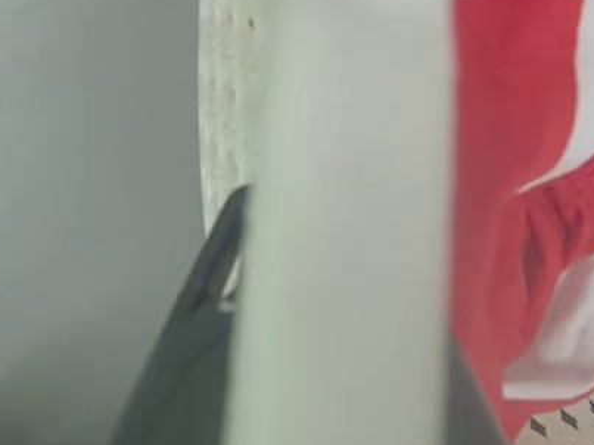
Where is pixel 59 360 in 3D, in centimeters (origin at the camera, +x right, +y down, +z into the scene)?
(-14.5, 8.4, 45.5)

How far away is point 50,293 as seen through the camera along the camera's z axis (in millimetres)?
440

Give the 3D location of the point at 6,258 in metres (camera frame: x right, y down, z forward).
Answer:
(-0.168, 0.020, 0.427)

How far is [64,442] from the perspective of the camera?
0.474 m

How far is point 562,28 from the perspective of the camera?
0.137 m

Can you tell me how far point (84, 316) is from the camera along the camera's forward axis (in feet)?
1.470

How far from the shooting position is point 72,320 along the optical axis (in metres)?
0.447

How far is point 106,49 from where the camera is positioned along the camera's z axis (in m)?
0.401

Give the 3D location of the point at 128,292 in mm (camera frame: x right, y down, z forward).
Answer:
(-101, 42, 447)

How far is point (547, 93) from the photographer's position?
0.456 feet

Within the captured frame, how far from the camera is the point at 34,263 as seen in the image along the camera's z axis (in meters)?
0.432

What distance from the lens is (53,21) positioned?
39.2 cm
